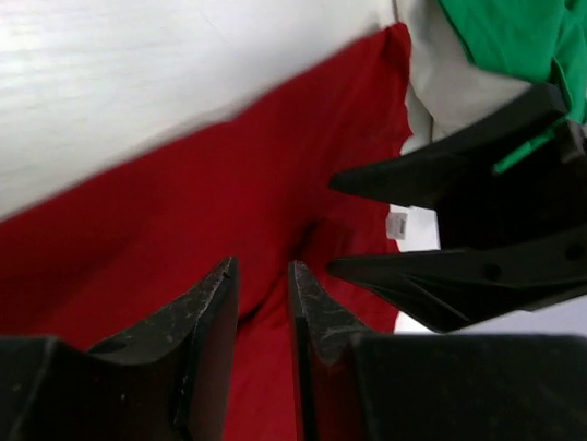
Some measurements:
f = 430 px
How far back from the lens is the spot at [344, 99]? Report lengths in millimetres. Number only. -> 280
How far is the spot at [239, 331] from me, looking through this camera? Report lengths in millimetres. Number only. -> 233
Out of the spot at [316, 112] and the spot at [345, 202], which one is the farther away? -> spot at [345, 202]
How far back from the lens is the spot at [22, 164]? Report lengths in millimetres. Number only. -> 127
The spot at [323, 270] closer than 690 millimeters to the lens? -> yes
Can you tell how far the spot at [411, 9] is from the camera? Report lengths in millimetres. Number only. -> 329
